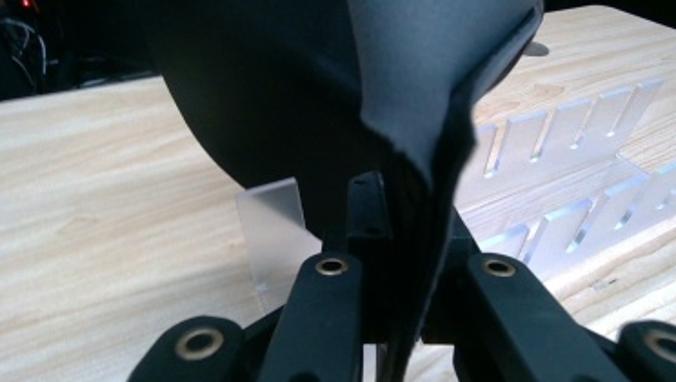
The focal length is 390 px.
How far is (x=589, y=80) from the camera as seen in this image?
40.3 centimetres

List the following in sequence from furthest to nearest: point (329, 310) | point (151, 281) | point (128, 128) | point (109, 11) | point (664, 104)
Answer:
point (109, 11), point (664, 104), point (128, 128), point (151, 281), point (329, 310)

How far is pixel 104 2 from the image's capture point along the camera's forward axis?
4.383 feet

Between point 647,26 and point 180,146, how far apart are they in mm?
635

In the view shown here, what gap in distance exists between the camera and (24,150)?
0.972 feet

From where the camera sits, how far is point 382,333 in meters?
0.08

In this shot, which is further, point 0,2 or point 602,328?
point 0,2

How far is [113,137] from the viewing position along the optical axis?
31.0 cm

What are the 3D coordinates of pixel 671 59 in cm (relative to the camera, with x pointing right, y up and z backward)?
(40.2, 15.9, -45.0)

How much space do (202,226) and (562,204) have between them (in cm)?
23.9

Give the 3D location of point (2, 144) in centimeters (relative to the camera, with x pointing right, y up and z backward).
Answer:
(-25.0, 3.5, -30.0)

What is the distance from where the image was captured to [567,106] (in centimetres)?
23.0

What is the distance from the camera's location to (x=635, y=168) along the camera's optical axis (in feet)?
0.95

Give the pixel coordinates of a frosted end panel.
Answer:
(271, 230)

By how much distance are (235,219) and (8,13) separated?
174.6 cm

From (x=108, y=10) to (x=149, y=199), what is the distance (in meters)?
1.42

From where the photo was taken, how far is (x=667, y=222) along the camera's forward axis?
0.25 meters

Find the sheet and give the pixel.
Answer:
(404, 82)

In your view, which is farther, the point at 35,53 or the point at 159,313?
the point at 35,53
